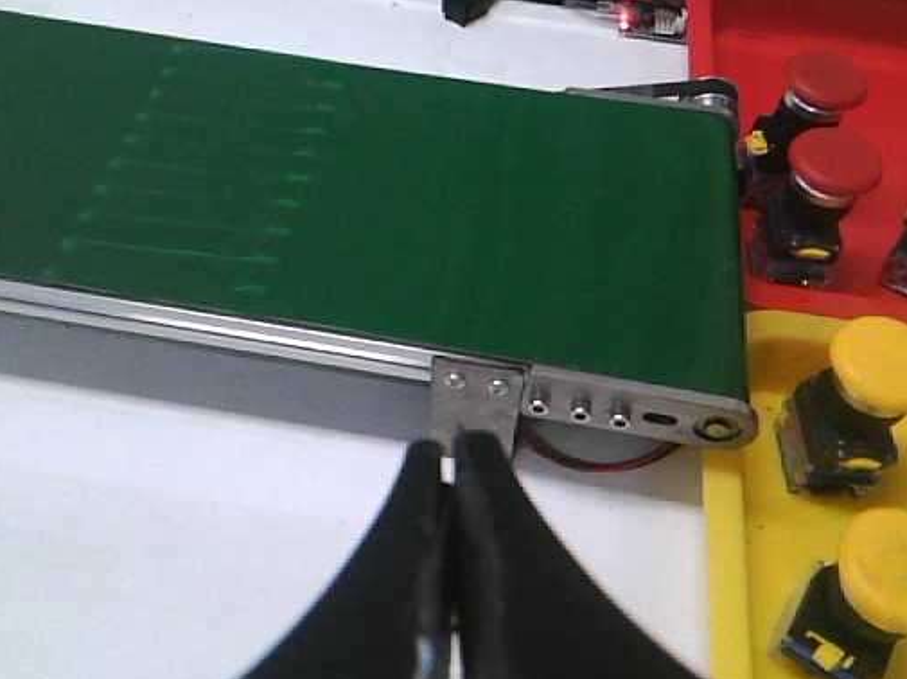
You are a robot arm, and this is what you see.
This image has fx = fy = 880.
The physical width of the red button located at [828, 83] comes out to 4cm.
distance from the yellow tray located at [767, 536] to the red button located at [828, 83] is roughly 20cm
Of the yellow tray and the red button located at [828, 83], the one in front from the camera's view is the yellow tray.
